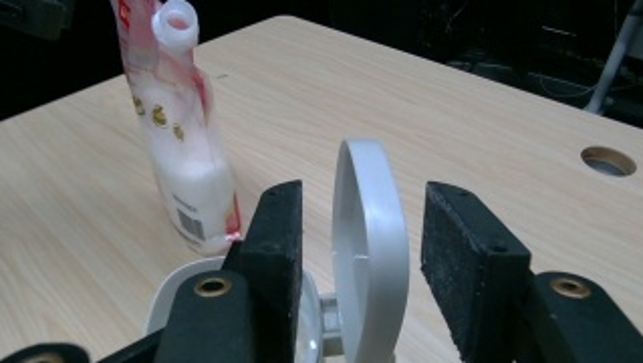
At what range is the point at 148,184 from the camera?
0.415m

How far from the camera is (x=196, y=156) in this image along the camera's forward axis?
26.5 cm

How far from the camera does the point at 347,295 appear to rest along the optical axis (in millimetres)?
176

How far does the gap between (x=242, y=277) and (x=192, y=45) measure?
6.88 inches

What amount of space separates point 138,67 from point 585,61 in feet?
6.468

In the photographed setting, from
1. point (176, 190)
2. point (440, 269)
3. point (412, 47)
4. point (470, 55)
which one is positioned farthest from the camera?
point (470, 55)

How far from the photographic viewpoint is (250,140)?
1.531 ft

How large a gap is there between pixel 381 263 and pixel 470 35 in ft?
6.762

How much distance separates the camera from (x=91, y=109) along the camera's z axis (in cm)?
52.3

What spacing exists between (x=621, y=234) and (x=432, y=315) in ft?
0.602

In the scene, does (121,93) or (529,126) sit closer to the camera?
(529,126)

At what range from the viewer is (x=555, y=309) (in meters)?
0.061

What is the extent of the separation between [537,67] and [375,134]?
5.092 ft

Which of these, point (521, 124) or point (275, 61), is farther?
point (275, 61)

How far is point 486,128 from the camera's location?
0.474 metres

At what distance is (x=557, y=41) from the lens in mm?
1850

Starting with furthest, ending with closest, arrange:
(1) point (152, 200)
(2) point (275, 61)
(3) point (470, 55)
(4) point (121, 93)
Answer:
(3) point (470, 55)
(2) point (275, 61)
(4) point (121, 93)
(1) point (152, 200)

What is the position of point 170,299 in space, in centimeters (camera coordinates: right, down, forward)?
(-7.0, 5.5, 20.2)

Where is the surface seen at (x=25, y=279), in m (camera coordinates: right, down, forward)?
(-0.226, 0.075, 0.333)

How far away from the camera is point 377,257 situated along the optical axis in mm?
123

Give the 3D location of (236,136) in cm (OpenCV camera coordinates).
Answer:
(-9.1, -4.9, 47.4)

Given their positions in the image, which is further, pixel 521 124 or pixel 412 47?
pixel 412 47

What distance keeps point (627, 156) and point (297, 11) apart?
4.362 ft
